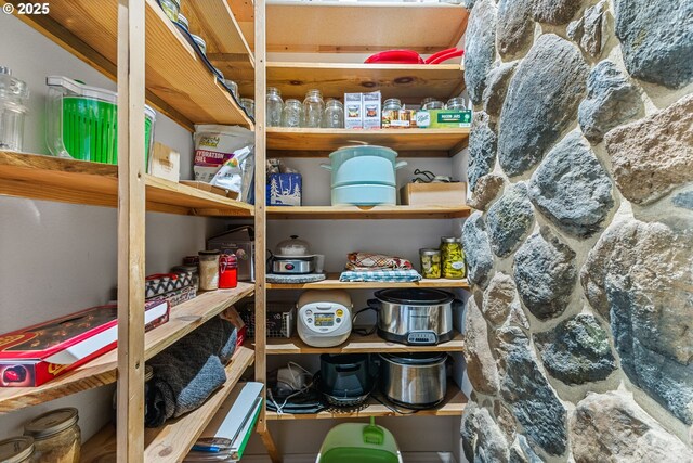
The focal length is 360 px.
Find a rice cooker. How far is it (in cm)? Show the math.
Pixel: (324, 317)
Edges: (315, 346), (332, 290)
Span in the image = √((332 - 315)² + (346 - 290)²) = 59 px
Physical span ≈ 25.8 cm
Depth = focal length × physical span / span in the image = 360 × 25.8 / 59 = 157.4 cm
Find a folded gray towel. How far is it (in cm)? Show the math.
Pixel: (190, 371)
Edges: (145, 423), (230, 322)
Span in the image = √((230 - 145)² + (423 - 322)²) = 132 px
Physical span ≈ 41.7 cm
Depth = focal length × physical span / span in the image = 360 × 41.7 / 132 = 113.7 cm
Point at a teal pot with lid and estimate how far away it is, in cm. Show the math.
Pixel: (364, 166)
Edges: (321, 166), (406, 164)
Span in the image = √((406 - 321)² + (166 - 164)²) = 85 px
Physical span ≈ 37.9 cm
Depth = focal length × physical span / span in the image = 360 × 37.9 / 85 = 160.5 cm
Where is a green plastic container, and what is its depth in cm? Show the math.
Pixel: (87, 121)
Edges: (48, 103), (149, 151)
Span in the image = √((149 - 48)² + (151 - 103)²) = 112 px
Physical span ≈ 25.6 cm
Depth = focal length × physical span / span in the image = 360 × 25.6 / 112 = 82.3 cm
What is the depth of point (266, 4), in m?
1.590
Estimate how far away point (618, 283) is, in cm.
75.5
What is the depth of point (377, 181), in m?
1.588
